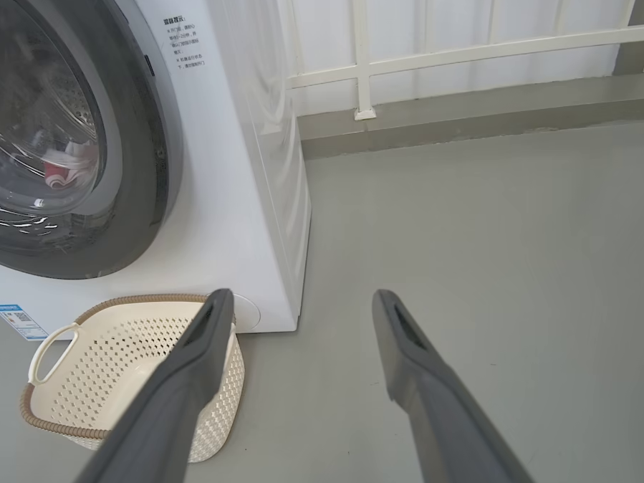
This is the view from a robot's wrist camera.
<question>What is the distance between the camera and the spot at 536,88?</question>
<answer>approximately 1198 mm</answer>
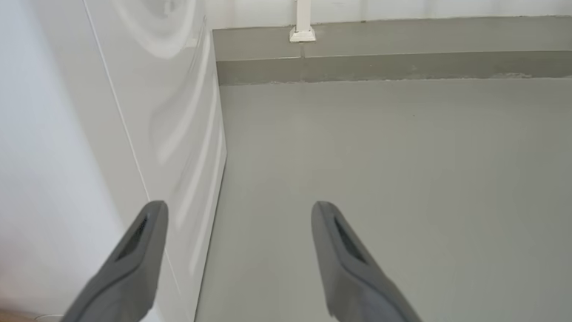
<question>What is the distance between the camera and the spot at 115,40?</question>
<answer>approximately 234 mm</answer>
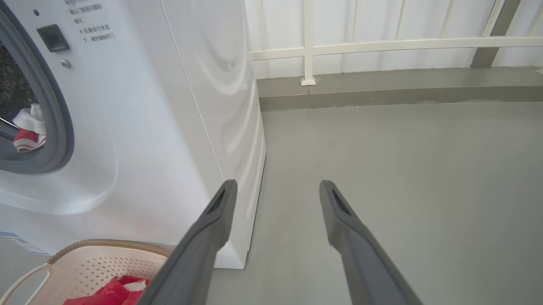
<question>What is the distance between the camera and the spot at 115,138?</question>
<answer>approximately 222 mm</answer>
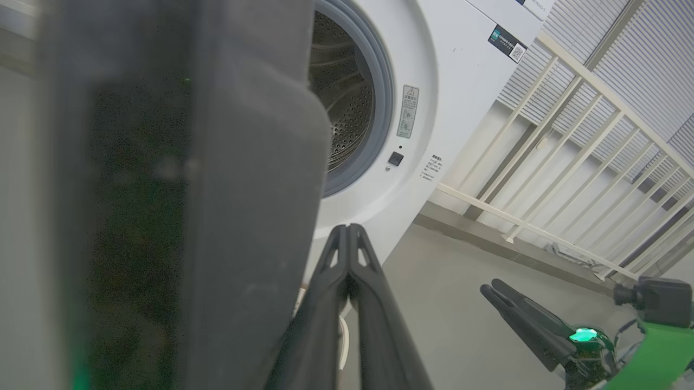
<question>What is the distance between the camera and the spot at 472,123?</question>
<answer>approximately 428 mm</answer>
